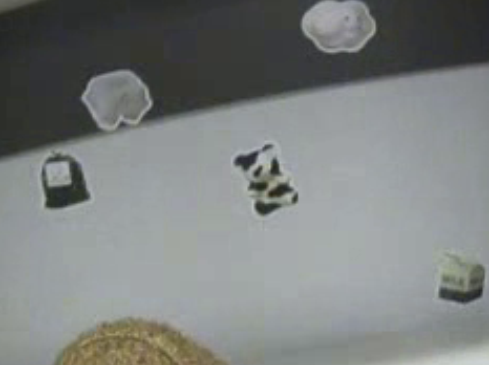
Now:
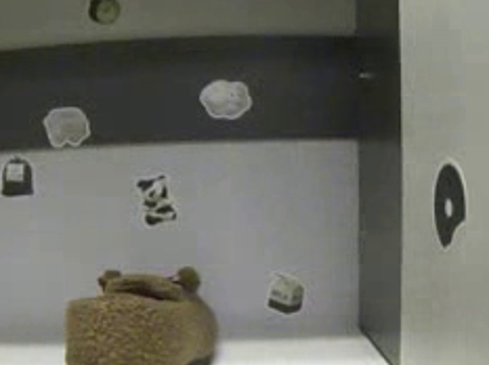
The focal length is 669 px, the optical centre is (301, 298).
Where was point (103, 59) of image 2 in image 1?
out of view
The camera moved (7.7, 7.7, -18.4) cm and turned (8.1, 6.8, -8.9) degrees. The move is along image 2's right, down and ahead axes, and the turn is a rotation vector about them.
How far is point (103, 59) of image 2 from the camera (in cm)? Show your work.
Match in image 1: out of view, so can't triangulate
Depth ≈ 61.9 cm
